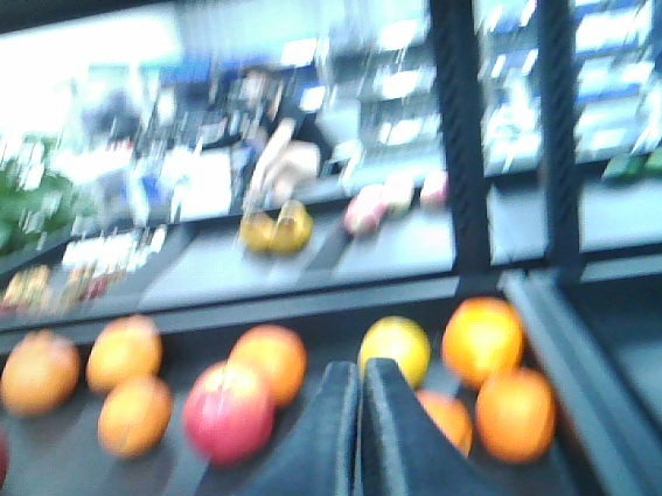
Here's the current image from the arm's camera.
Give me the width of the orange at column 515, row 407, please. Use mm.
~72 millimeters
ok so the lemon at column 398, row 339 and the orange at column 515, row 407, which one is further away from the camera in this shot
the lemon
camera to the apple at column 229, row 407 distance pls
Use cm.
~59.0 centimeters
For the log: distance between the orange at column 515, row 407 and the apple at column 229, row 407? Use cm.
~28.2 centimeters
